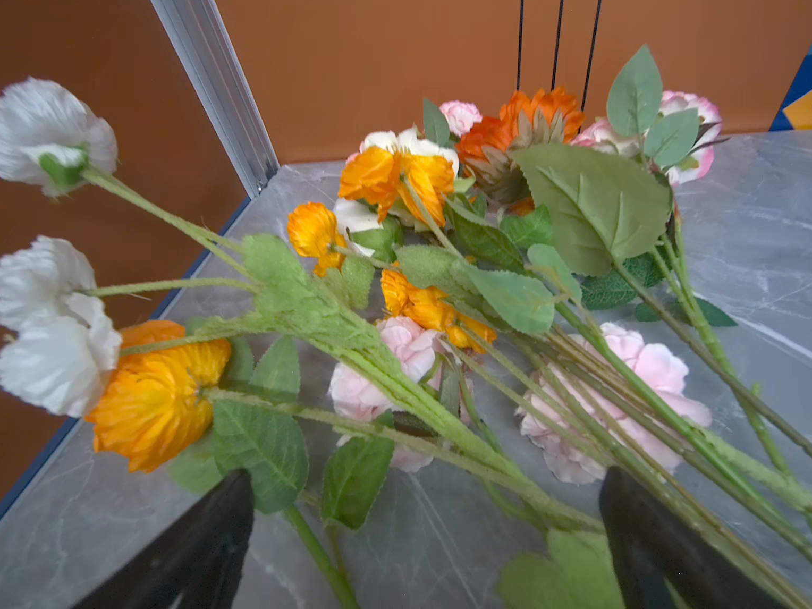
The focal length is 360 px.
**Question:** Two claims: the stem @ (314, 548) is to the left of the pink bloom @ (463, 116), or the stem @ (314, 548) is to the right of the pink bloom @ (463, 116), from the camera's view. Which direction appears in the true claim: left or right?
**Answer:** left

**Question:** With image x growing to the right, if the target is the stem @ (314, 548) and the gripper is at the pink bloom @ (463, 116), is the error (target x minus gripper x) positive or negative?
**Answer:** negative

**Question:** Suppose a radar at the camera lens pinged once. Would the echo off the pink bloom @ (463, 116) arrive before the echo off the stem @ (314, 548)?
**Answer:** no

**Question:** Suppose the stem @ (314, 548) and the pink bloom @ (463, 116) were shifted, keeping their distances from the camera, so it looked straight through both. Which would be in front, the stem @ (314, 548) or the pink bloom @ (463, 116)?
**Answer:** the stem

